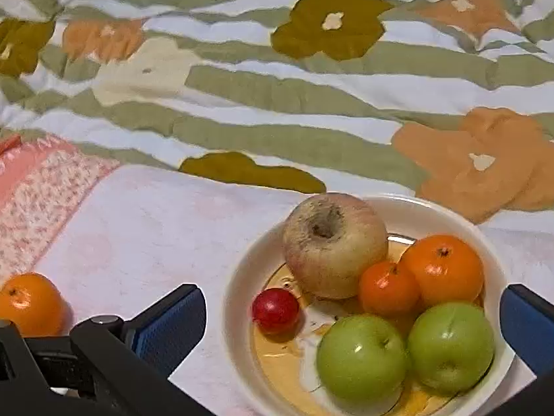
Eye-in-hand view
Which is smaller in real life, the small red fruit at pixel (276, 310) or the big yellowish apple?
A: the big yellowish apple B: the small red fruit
B: the small red fruit

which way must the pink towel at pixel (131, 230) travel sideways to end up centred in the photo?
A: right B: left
A: right

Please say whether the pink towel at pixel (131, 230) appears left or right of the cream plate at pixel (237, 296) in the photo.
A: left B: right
A: left

